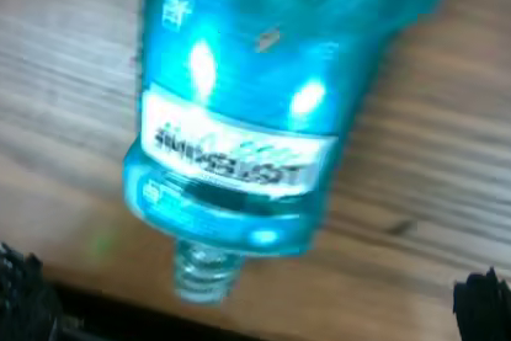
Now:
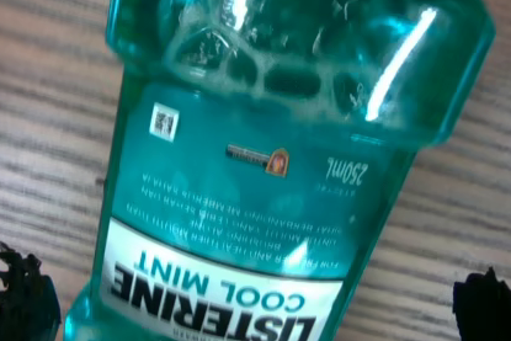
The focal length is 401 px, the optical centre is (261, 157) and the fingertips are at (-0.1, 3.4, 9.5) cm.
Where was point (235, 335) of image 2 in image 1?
[243, 176]
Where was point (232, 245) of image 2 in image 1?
[237, 107]
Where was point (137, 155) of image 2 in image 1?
[159, 39]
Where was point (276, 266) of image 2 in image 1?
[275, 123]
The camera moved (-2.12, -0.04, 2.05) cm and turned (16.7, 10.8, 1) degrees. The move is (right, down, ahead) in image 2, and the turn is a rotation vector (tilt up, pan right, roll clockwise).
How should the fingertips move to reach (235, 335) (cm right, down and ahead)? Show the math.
In image 1: (243, 176)
Lens distortion: small
Corrected for the turn = (243, 176) rotated by (-16.7, -10.8, -1) degrees = (163, 302)
Shift in x = 163 − 235 = -72 px
Pixels from centre = 163 − 261 = -98 px
Depth = (focal length × move right − pixels from centre × move ahead) ÷ shift = (401 × (-2.12) − (-98) × 2.05) ÷ (-72) = (-850.12 − (-200.9)) ÷ (-72) = -649.22 ÷ (-72) = 9.0 cm
Right of the camera = (x − centre x) × depth ÷ focal length = (235 − 261) × 9.0 ÷ 401 = -0.6 cm
Down from the camera = (y − centre y) × depth ÷ focal length = (335 − 157) × 9.0 ÷ 401 = 4.0 cm
Offset = (right, down, depth) − fingertips = (-0.6, 4.0, 9.0) − (-0.1, 3.4, 9.5) = (-0.5, 0.6, -0.5) cm
Between the fingers? yes
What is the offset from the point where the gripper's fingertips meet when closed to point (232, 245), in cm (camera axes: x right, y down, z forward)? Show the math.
In image 1: (237, 107)
Lens distortion: small
Corrected for the turn = (237, 107) rotated by (-16.7, -10.8, -1) degrees = (159, 227)
Shift in x = 159 − 232 = -73 px
Pixels from centre = 159 − 261 = -102 px
Depth = (focal length × move right − pixels from centre × move ahead) ÷ shift = (401 × (-2.12) − (-102) × 2.05) ÷ (-73) = (-850.12 − (-209.1)) ÷ (-73) = -641.02 ÷ (-73) = 8.8 cm
Right of the camera = (x − centre x) × depth ÷ focal length = (232 − 261) × 8.8 ÷ 401 = -0.6 cm
Down from the camera = (y − centre y) × depth ÷ focal length = (245 − 157) × 8.8 ÷ 401 = 1.9 cm
Offset = (right, down, depth) − fingertips = (-0.6, 1.9, 8.8) − (-0.1, 3.4, 9.5) = (-0.5, -1.5, -0.7) cm
Between the fingers? maybe
